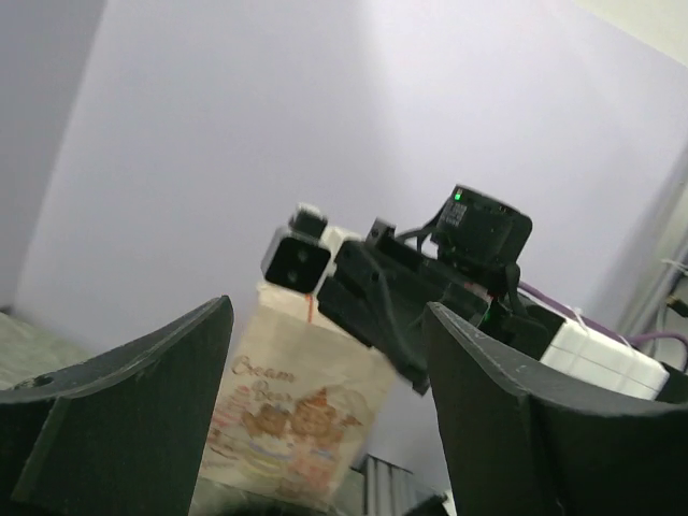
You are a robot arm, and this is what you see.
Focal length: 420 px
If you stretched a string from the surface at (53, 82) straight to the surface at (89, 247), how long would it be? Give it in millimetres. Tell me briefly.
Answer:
Close to 275 mm.
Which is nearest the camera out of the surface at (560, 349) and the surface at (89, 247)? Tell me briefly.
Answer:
Looks like the surface at (560, 349).
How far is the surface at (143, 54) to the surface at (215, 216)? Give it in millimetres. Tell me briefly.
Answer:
It comes to 287 mm.
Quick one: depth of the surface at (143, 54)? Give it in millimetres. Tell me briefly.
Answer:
I'd say 684 mm.
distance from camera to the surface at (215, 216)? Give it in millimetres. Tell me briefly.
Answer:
727 mm from the camera.
